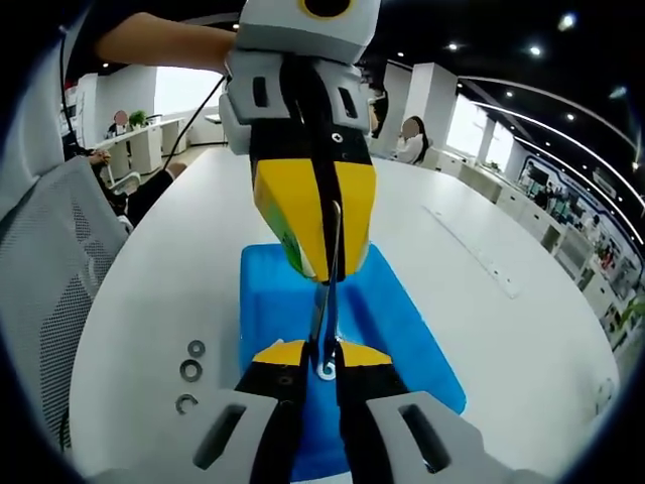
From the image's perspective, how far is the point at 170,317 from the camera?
0.490ft

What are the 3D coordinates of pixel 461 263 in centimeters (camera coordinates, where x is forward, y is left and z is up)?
(29.5, -22.3, -2.7)

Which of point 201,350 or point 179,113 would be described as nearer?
point 201,350

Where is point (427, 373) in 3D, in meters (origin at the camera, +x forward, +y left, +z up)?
(0.115, -0.071, -0.087)

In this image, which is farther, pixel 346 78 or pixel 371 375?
pixel 346 78

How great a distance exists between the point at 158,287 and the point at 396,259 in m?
0.290

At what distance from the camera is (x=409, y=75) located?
321.4 centimetres

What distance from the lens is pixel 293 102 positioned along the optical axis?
0.279 feet

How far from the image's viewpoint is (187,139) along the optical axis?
10.924 ft

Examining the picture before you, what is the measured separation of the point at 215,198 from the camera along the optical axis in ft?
1.098

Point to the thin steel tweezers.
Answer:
[330, 291]

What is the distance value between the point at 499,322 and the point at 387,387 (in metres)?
0.258

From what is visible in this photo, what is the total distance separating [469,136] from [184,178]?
226.18 inches

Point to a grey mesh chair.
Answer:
[50,273]

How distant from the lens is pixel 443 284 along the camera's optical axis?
248 millimetres

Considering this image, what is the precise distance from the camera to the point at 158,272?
0.603ft

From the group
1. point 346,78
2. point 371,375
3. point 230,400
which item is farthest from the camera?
point 346,78

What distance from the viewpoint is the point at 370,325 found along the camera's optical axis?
181 millimetres

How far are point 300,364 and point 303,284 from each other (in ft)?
0.408

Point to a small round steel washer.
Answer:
[326, 371]
